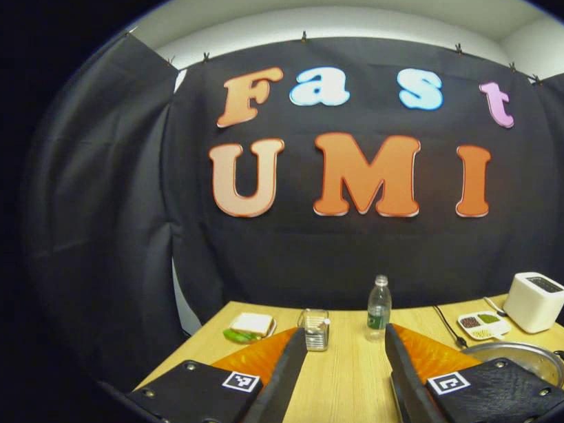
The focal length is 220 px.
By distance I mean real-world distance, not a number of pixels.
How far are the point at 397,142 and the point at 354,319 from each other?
0.691 metres

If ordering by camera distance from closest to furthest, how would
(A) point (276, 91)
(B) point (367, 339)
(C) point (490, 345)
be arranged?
1. (C) point (490, 345)
2. (B) point (367, 339)
3. (A) point (276, 91)

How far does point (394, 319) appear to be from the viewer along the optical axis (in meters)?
0.554

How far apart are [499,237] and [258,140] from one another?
1.051 meters

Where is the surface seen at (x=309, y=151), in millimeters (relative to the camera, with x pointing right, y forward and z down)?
(87, 741, -239)

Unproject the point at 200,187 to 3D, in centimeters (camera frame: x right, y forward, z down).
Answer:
(-36.2, 91.1, -12.0)

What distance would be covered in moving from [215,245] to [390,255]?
709 millimetres

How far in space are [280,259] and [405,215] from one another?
0.498 metres

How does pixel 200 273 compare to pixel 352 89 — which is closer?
pixel 352 89

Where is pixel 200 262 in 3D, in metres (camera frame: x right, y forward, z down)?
(-0.385, 0.935, 0.247)

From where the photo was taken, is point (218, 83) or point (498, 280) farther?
point (218, 83)

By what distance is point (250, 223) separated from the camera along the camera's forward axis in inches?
33.25

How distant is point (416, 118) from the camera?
60.6 centimetres

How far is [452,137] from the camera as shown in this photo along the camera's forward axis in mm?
572

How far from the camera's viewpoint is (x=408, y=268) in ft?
2.241

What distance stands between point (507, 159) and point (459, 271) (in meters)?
0.573

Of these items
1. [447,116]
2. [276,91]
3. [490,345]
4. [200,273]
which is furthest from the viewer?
[200,273]

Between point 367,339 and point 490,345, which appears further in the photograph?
point 367,339

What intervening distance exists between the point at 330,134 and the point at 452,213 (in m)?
0.544

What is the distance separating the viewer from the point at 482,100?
49.3 cm

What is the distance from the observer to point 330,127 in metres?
0.711

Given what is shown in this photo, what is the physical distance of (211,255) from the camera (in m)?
0.955

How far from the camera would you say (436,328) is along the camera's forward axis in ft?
1.456
